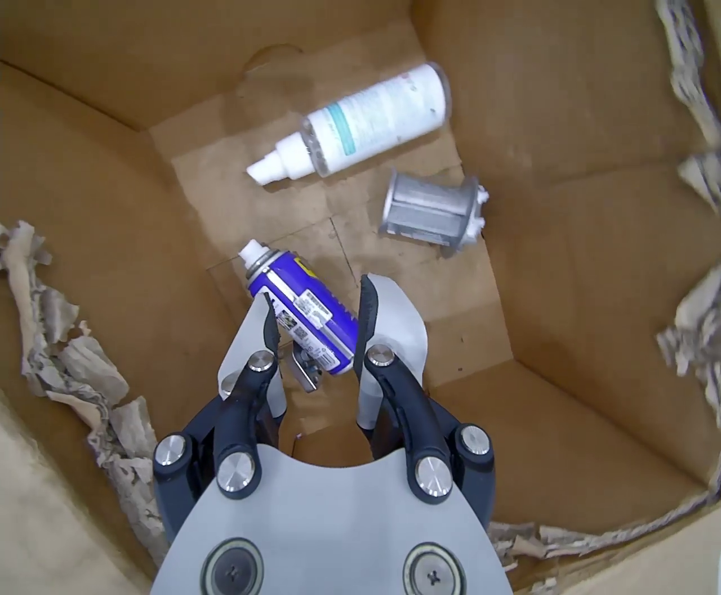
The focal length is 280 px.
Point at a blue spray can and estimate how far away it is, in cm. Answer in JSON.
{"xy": [308, 305], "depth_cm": 18.7}
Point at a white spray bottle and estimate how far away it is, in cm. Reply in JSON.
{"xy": [370, 117], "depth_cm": 16.7}
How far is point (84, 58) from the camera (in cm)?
12.7
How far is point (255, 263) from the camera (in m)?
0.19
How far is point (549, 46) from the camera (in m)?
0.10
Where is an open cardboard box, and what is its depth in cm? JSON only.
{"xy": [564, 111], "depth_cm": 10.5}
